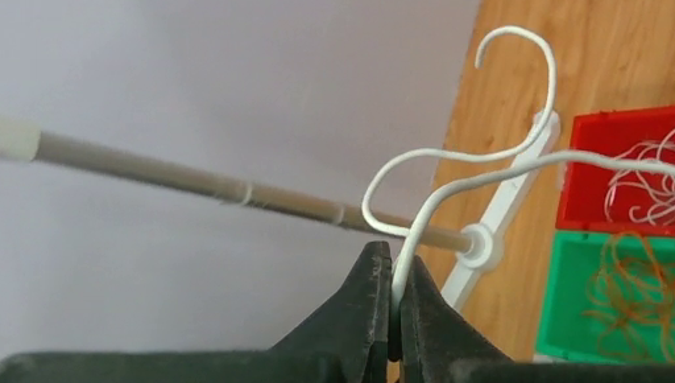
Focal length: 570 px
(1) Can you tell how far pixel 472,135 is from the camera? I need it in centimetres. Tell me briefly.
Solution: Estimated at 77.9 centimetres.
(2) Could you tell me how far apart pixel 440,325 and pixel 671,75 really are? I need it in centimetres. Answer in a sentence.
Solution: That's roughly 59.5 centimetres.
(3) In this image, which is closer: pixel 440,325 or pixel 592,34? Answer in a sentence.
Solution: Pixel 440,325 is closer to the camera.
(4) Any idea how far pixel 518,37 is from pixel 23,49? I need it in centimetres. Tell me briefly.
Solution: Estimated: 57.6 centimetres.
